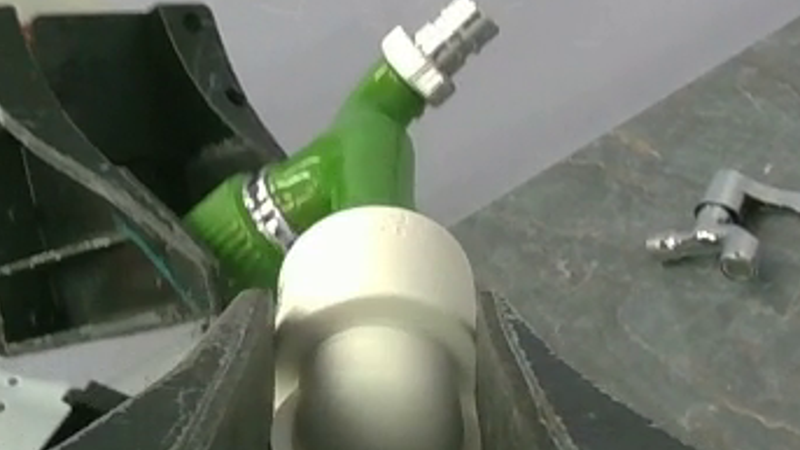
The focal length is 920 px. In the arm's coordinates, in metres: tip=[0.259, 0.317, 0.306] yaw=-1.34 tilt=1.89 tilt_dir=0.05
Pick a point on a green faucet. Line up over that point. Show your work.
Green faucet: pixel (327, 173)
Going straight down, the gripper lands at: (380, 313)
Offset right in the image ~ -0.020 m
Offset up in the image ~ 0.081 m
Image right, in the arm's axes = (cos(yaw), sin(yaw)) = (cos(-1.34), sin(-1.34)) = (0.229, -0.973)
Image up, in the arm's axes = (-sin(yaw), cos(yaw)) = (0.973, 0.229)
Move = offset right * image right + offset up * image up = -0.020 * (0.229, -0.973) + 0.081 * (0.973, 0.229) = (0.074, 0.038) m
New position = tip + move = (0.259, 0.317) + (0.074, 0.038) = (0.333, 0.355) m
Length of the move = sqrt(0.074**2 + 0.038**2) = 0.083 m
Lined up before moving (within 0.02 m)? 0.083 >= 0.02, so no
